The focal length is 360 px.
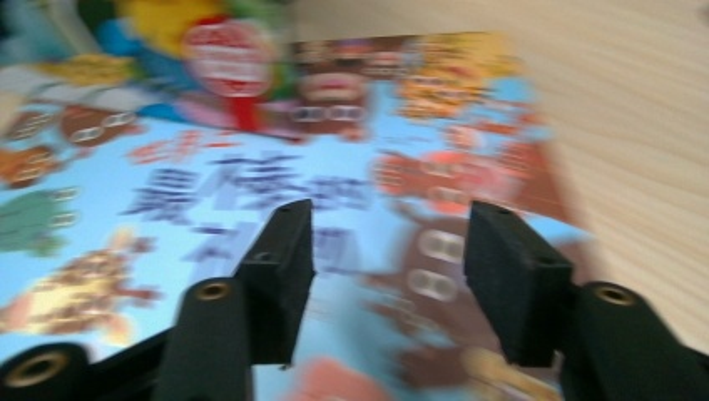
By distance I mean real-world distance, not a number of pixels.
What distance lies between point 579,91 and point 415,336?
187 millimetres

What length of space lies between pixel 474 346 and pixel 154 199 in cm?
13.7

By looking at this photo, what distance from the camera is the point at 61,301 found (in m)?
0.13

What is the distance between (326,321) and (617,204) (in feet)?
0.49

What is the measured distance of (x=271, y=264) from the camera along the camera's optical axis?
2.70 inches

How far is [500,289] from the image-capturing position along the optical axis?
0.08m

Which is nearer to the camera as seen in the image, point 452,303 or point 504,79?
point 452,303

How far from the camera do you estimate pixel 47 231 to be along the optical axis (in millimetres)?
148

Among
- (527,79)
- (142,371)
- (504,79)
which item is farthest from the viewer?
(527,79)

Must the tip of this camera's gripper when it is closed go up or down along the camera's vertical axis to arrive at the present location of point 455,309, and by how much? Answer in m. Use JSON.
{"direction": "down", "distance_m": 0.030}

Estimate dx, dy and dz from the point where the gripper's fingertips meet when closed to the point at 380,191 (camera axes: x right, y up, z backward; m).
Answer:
(0.002, 0.010, -0.038)

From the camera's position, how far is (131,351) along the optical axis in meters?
0.06

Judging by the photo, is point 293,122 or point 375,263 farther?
point 293,122

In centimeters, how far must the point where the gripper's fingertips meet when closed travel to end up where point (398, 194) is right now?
3.9

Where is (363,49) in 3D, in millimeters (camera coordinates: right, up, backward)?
(6, 86, -206)

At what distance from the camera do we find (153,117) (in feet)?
0.60

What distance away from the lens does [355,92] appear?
18.5cm

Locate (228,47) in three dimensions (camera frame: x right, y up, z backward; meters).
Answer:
(-0.054, 0.066, -0.155)

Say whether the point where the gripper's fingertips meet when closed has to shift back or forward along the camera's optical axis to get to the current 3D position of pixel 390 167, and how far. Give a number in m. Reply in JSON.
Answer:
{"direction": "forward", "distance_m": 0.044}

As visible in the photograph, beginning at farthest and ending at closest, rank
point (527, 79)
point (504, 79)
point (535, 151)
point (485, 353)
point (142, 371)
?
point (527, 79)
point (504, 79)
point (535, 151)
point (485, 353)
point (142, 371)

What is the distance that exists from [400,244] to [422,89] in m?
0.09

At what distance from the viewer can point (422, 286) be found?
0.415ft

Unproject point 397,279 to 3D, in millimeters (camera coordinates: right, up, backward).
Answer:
(15, -28, -128)

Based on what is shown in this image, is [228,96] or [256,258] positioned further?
[228,96]

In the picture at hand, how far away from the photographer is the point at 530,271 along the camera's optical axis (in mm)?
68

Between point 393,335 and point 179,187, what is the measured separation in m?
0.11

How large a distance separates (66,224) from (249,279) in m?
0.13
